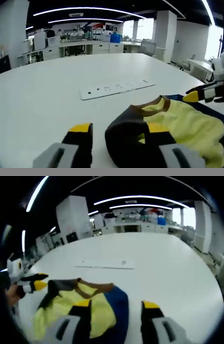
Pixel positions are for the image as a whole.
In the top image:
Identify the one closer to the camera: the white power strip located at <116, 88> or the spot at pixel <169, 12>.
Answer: The white power strip located at <116, 88> sits closer.
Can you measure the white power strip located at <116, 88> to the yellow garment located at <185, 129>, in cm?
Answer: roughly 25.3cm
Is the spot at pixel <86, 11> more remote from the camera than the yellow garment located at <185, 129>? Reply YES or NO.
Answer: YES
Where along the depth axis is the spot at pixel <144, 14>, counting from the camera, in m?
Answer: Approximately 4.254m.
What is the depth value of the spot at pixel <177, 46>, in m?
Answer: The depth is 3.753m.
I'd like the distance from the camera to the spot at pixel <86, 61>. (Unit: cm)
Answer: Looks like 61.6cm.
